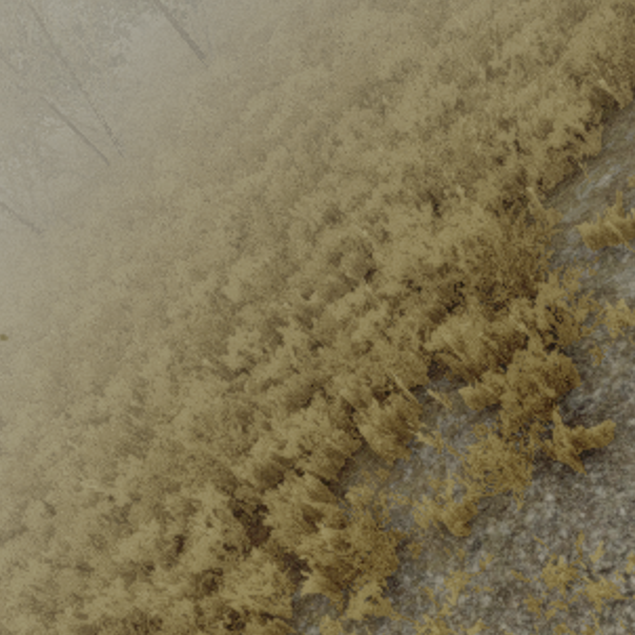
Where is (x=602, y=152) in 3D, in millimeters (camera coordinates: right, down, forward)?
(2601, -1441, 6431)

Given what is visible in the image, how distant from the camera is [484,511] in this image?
14.4ft

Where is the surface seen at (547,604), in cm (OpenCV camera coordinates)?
(134, 167, 366)

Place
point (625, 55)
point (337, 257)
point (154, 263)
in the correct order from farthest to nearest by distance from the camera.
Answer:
point (154, 263) → point (337, 257) → point (625, 55)

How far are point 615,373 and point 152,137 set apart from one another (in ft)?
52.2

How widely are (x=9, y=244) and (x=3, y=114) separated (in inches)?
280

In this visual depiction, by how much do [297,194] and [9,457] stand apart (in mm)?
6568

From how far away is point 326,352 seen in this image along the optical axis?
21.8 ft

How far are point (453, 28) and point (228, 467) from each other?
22.5 feet

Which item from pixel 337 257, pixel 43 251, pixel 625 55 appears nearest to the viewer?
pixel 625 55

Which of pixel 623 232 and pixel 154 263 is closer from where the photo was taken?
pixel 623 232

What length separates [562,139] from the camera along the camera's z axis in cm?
646

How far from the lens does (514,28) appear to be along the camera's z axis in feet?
28.5

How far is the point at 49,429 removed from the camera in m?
10.2

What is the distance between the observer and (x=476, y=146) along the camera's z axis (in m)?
7.01

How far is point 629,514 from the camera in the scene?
374 centimetres

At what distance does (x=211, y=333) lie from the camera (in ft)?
27.3

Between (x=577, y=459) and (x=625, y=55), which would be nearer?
(x=577, y=459)

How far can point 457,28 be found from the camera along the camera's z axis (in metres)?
10.6

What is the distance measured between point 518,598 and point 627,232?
2.97 meters

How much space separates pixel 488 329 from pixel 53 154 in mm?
16355

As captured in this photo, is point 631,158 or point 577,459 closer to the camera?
point 577,459

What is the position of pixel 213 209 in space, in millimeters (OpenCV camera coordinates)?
(-1670, -1643, 11393)
